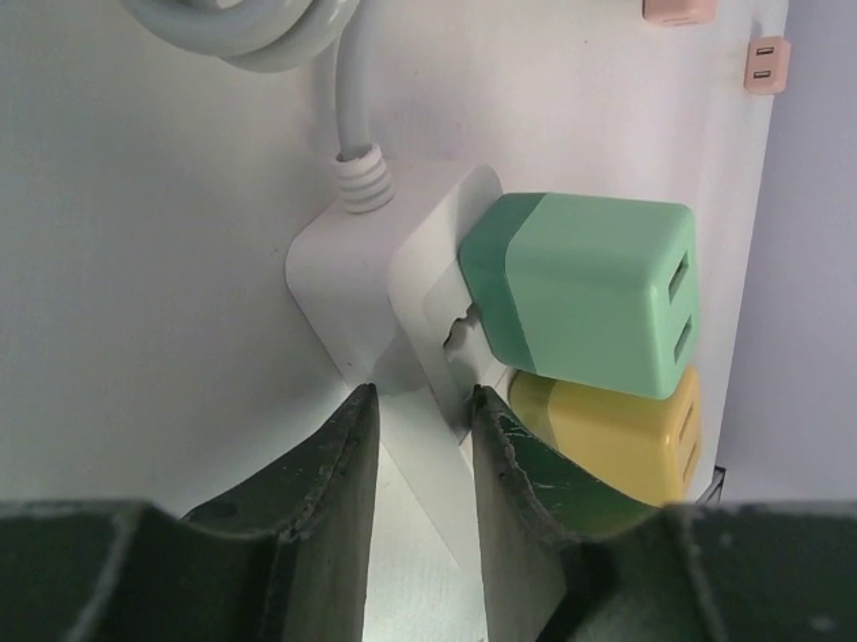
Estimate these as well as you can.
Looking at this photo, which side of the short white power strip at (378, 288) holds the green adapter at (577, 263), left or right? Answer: right
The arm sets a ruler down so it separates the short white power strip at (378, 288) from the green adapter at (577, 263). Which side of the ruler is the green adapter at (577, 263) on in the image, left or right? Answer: right
